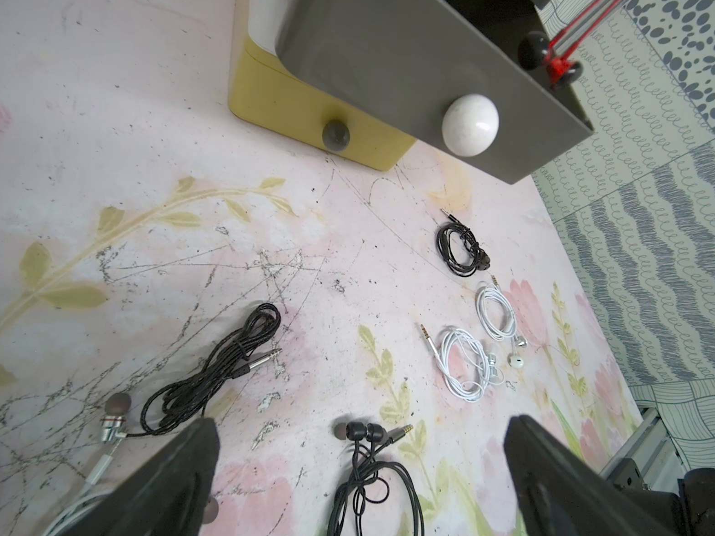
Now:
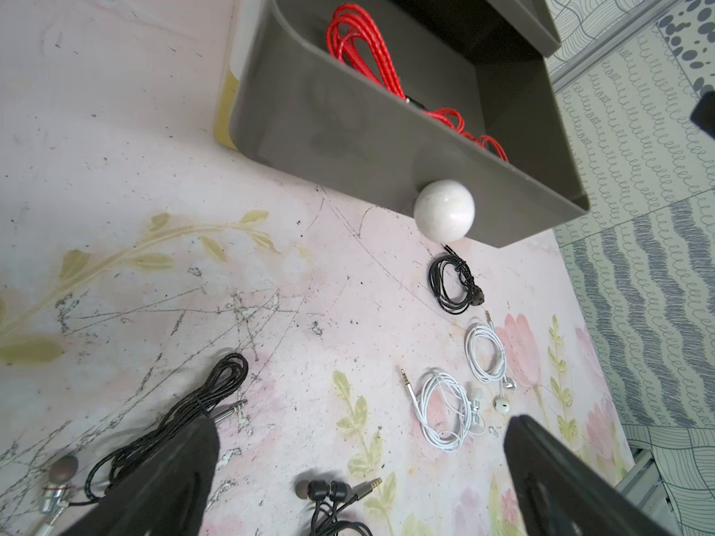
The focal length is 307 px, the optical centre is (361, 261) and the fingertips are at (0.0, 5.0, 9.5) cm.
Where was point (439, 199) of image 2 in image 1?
[468, 107]
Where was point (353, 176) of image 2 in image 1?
[391, 90]
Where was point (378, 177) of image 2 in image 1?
[412, 92]
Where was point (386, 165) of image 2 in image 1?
[420, 76]
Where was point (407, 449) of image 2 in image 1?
[433, 399]
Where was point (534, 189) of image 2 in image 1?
[548, 102]
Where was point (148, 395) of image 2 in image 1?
[189, 341]
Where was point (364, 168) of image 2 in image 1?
[401, 78]
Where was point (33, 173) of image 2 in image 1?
[66, 136]
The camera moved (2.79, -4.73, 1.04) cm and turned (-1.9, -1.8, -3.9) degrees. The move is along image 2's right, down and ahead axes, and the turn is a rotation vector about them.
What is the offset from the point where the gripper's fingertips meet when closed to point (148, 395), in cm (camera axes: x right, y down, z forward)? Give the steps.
Same point in image 1: (189, 341)
Lens distortion: small
Corrected for the turn = (189, 341) rotated by (1.9, 1.8, 3.9) degrees = (198, 318)
Parallax in y = 318 − 395 = -77 px
Pixels from centre = 318 − 261 = 57 px
Depth = (focal length × move down − pixels from centre × move ahead) ÷ parallax = (307 × (-4.73) − 57 × 1.04) ÷ (-77) = (-1452.11 − 59.28) ÷ (-77) = -1511.39 ÷ (-77) = 19.6 cm
Right of the camera ≈ -13.7 cm
Down from the camera ≈ 8.0 cm
Offset = (right, down, depth) − fingertips = (-13.7, 8.0, 19.6) − (0.0, 5.0, 9.5) = (-13.7, 3.0, 10.1) cm
Between the fingers? no
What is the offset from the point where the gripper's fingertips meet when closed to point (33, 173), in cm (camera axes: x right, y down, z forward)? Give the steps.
Same point in image 1: (66, 136)
Lens distortion: small
Corrected for the turn = (66, 136) rotated by (1.9, 1.8, 3.9) degrees = (89, 108)
Parallax in y = 108 − 173 = -65 px
Pixels from centre = 108 − 261 = -153 px
Depth = (focal length × move down − pixels from centre × move ahead) ÷ parallax = (307 × (-4.73) − (-153) × 1.04) ÷ (-65) = (-1452.11 − (-159.12)) ÷ (-65) = -1292.99 ÷ (-65) = 19.9 cm
Right of the camera ≈ -21.4 cm
Down from the camera ≈ -5.4 cm
Offset = (right, down, depth) − fingertips = (-21.4, -5.4, 19.9) − (0.0, 5.0, 9.5) = (-21.4, -10.4, 10.4) cm
Between the fingers? no
